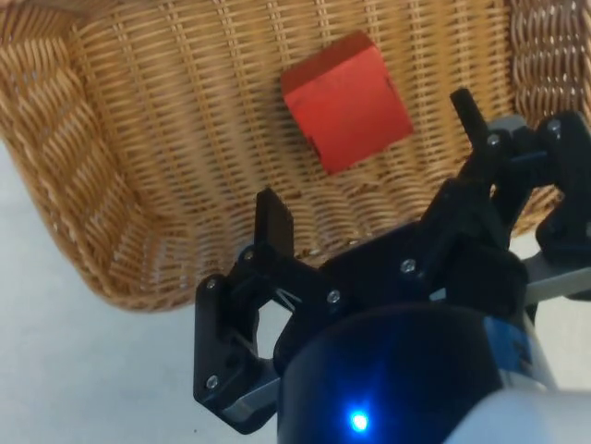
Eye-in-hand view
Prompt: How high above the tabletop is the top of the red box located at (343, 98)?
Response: It reaches 2.3 inches.

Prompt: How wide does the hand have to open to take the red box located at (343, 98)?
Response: I'd say 1.9 inches.

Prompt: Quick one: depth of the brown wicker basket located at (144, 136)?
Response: The camera is 13.1 inches from the brown wicker basket located at (144, 136).

